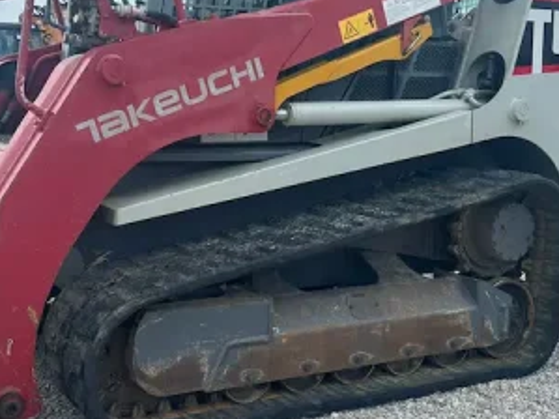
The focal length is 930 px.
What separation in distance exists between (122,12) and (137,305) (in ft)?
3.81

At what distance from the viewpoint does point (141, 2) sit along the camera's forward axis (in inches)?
162

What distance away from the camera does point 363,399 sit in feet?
13.0

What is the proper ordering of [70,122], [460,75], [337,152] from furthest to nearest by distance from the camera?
[460,75], [337,152], [70,122]

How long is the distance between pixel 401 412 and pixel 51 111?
189 cm

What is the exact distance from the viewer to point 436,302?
13.8ft

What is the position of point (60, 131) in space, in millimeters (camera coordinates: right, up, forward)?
(-799, 282, 3333)

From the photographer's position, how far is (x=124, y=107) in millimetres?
3459

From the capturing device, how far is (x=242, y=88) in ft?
12.3

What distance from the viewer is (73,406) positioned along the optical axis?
388 centimetres

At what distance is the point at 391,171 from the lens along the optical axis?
4507 mm

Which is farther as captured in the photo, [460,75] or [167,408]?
[460,75]

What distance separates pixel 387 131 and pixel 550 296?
3.89 ft

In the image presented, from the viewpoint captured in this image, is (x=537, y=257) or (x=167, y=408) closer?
(x=167, y=408)

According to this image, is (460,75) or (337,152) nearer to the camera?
(337,152)

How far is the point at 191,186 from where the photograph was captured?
3.69 meters

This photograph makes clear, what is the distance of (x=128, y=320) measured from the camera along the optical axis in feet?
11.7

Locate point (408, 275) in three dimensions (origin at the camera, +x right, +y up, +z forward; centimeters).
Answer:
(58, -29, 429)

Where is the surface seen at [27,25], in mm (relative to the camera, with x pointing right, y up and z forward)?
(-978, 713, 3499)

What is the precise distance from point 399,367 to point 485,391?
39cm

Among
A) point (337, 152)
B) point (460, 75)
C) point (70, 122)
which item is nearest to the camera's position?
point (70, 122)

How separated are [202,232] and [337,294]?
0.64m

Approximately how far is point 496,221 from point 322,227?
96cm
